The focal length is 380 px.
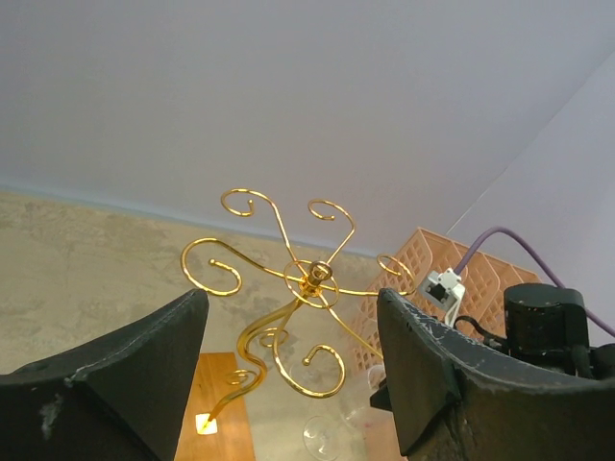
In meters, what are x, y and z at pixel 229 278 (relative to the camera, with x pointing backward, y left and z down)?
(-0.742, 0.165, 0.088)

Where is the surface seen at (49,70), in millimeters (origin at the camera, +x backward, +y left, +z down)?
(-566, 403, -250)

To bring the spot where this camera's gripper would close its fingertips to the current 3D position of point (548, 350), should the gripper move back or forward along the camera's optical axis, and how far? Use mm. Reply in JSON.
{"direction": "forward", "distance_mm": 198}

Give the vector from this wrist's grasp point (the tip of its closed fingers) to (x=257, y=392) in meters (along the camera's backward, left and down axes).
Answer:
(-0.444, 0.080, 0.227)

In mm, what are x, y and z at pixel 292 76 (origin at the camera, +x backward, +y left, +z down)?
(-670, 35, -283)

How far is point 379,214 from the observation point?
0.982m

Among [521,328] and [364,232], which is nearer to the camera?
[521,328]

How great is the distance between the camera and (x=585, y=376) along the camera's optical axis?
0.336 metres

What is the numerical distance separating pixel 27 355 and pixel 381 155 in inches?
28.60

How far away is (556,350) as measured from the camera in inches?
13.56

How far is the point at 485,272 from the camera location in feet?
2.307

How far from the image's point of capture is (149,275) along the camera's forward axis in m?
0.657

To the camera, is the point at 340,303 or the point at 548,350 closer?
the point at 548,350

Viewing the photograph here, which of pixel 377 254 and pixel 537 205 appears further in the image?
pixel 377 254

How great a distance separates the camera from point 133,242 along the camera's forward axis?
0.693 meters

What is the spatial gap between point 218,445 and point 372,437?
0.257 m

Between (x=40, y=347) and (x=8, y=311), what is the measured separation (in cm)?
7.1

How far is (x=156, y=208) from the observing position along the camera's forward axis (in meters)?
0.785

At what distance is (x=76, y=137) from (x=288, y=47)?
1.315 feet

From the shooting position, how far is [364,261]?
3.345ft

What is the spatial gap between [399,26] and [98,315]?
69.1 cm

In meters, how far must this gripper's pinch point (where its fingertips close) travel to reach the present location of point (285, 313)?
0.218

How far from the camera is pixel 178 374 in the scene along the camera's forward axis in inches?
4.46

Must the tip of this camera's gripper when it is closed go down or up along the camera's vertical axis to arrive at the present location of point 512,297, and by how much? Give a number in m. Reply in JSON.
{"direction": "down", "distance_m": 0.038}

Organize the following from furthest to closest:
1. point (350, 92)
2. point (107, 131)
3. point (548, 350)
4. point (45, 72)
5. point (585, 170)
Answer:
point (585, 170) → point (350, 92) → point (107, 131) → point (45, 72) → point (548, 350)

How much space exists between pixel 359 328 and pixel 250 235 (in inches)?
13.00

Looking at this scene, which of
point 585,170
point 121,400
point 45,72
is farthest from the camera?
point 585,170
